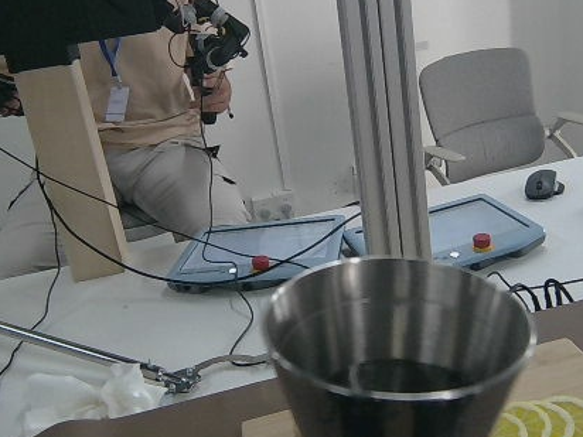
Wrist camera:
Q: Camera distance of the surface at x=542, y=171? (Unit: millimetres) Reply in plain English.
A: Close to 1320 mm.
Q: What's the depth of the surface at x=229, y=197 in this frame? (Unit: millimetres) Reply in plain English.
A: Roughly 1494 mm.
Q: I want to know how far the surface at x=394, y=153 is from the camera. (Unit: millimetres) Reply in plain English.
A: Close to 603 mm.
Q: Find the distance between the surface at x=399, y=180 and the camera. (Unit: millimetres) Reply in plain English.
A: Its depth is about 614 mm.
Q: What's the as-the-crow-flies distance from the surface at x=96, y=374 to the surface at x=139, y=72? (Unit: millimetres) Reply in plain English.
A: I'd say 948 mm.
